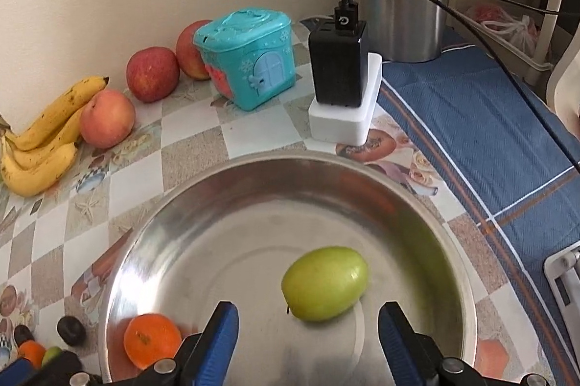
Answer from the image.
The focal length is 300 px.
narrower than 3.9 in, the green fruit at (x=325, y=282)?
yes
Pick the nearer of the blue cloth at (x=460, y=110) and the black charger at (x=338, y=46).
the black charger
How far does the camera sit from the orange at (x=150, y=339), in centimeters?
~15.7 cm
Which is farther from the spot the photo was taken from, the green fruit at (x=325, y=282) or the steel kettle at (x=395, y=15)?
the steel kettle
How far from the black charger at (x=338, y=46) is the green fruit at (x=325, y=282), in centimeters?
~15.6 cm
